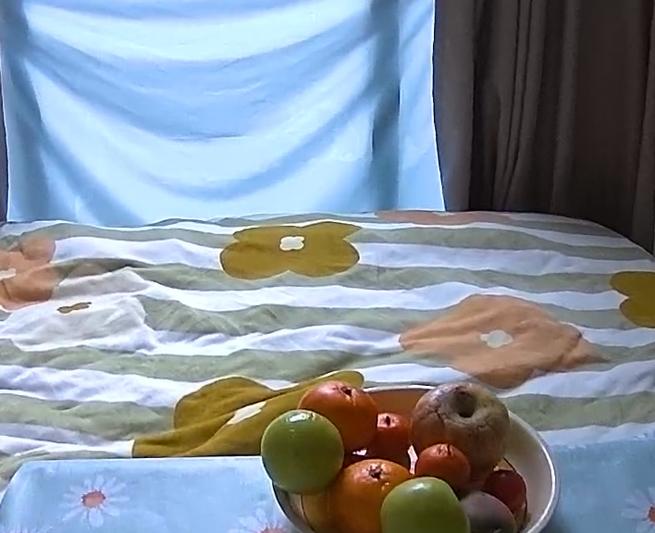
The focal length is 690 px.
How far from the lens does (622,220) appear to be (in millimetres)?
1640

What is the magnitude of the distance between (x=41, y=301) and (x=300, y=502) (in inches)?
37.01

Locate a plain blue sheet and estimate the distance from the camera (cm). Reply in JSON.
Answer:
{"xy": [223, 87], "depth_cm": 168.4}

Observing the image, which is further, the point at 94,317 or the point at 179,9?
the point at 179,9

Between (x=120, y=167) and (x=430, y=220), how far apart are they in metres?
0.809

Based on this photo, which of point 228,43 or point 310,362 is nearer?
point 310,362

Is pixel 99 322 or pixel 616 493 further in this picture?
pixel 99 322

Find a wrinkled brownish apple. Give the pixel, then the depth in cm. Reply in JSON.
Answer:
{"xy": [461, 425], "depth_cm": 45.4}

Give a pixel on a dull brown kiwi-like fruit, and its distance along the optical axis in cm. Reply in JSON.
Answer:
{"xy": [488, 522], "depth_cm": 38.9}

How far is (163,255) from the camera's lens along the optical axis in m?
1.304

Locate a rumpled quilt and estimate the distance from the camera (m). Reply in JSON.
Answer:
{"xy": [112, 318], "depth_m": 1.118}

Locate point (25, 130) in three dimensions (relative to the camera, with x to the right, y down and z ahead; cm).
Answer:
(-78.0, -38.6, 167.8)

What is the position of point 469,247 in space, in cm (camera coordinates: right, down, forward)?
(27.7, -4.2, 134.2)

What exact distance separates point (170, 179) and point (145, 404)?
943 millimetres

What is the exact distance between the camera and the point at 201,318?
3.660ft

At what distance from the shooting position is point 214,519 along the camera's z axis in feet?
1.501

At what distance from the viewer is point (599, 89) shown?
155.5cm

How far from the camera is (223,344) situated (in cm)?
105.2

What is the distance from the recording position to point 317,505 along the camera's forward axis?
0.426 m

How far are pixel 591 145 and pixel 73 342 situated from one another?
126.2cm

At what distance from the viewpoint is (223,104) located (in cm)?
169.8
